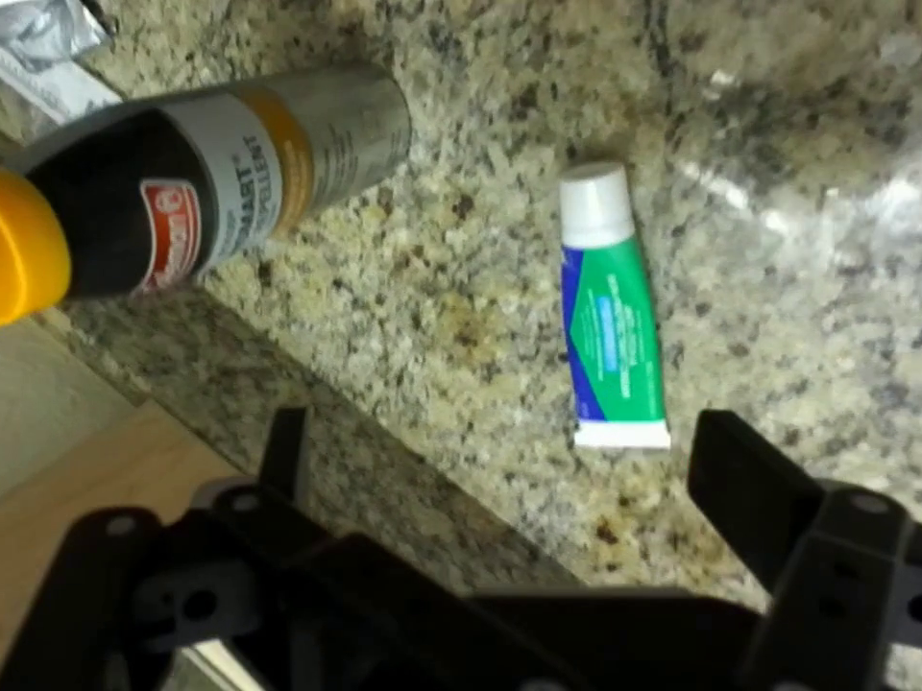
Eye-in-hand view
How far apart are the green tube @ (614, 325) and the yellow-capped spray bottle @ (182, 193) in real space, point to point? (Unit: inches)
6.5
Would a ruler show the green tube as wider than 2 inches? Return a boolean.
False
